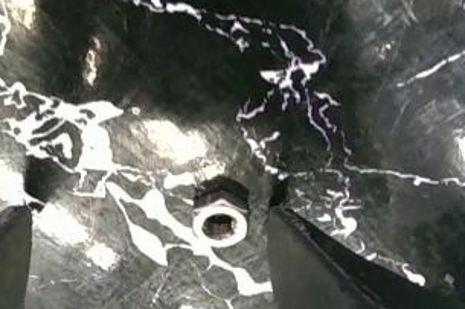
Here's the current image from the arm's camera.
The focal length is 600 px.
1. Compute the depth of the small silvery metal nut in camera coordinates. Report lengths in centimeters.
15
